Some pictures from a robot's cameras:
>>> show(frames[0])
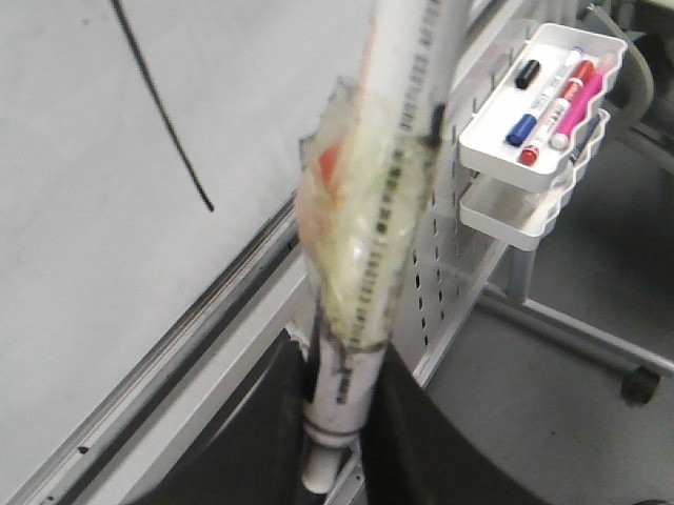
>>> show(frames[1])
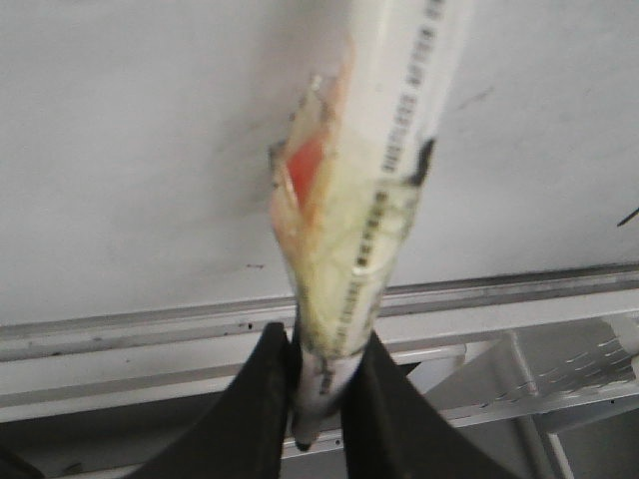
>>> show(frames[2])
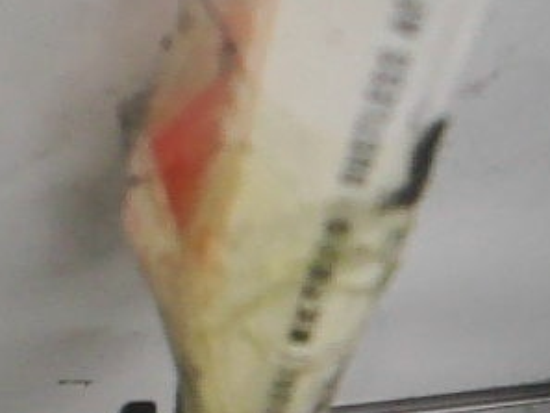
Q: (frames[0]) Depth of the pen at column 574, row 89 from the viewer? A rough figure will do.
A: ~20 inches
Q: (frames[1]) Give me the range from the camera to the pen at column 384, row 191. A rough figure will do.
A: ~3 inches
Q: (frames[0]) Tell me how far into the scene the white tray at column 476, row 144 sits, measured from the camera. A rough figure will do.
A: ~18 inches
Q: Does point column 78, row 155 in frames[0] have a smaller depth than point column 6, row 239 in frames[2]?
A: Nope
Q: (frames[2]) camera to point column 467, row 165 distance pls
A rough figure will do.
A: ~4 inches
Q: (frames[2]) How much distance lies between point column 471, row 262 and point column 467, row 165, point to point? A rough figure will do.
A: ~1 inch
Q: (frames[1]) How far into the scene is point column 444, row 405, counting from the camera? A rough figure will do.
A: ~21 inches
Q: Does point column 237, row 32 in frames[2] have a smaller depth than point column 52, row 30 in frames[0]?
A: Yep
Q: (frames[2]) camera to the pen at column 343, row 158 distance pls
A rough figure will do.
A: ~3 inches
